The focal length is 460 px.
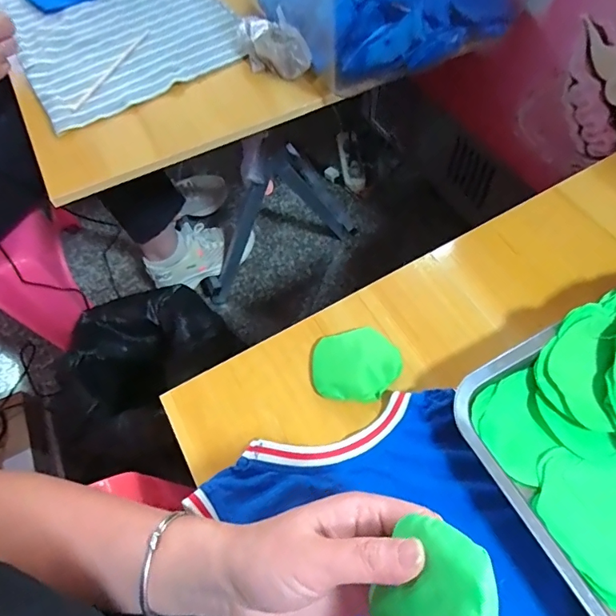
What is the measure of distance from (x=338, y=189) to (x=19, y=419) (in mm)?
887

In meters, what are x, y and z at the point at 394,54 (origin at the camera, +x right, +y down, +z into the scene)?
(0.100, -0.293, 0.530)

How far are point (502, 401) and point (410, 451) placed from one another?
0.085 meters

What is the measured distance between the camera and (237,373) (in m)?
0.421

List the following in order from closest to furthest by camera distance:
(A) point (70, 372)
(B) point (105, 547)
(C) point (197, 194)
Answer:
(B) point (105, 547)
(A) point (70, 372)
(C) point (197, 194)

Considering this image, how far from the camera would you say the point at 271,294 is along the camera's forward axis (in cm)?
109.0

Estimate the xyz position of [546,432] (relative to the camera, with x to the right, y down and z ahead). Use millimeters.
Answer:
(191, 100, 368)

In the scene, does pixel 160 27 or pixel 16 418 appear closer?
pixel 160 27

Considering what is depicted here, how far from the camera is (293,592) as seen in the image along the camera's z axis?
21.5cm

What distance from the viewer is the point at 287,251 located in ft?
3.633

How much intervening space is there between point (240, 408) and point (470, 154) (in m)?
0.874

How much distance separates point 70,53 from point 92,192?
10.88 inches

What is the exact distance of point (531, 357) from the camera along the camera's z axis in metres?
0.374

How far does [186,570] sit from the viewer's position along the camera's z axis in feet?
0.806

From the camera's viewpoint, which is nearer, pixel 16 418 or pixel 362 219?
pixel 16 418

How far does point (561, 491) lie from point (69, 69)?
741 millimetres

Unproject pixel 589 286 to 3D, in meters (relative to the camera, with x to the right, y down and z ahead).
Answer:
(0.281, -0.022, 0.458)

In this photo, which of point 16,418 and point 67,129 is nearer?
point 67,129

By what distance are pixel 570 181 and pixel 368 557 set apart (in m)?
0.503

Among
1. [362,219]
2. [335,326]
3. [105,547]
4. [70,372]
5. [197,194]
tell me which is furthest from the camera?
[362,219]

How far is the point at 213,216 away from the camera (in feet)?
3.783

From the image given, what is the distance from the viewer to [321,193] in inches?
47.29

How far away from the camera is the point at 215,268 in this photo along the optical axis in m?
0.976
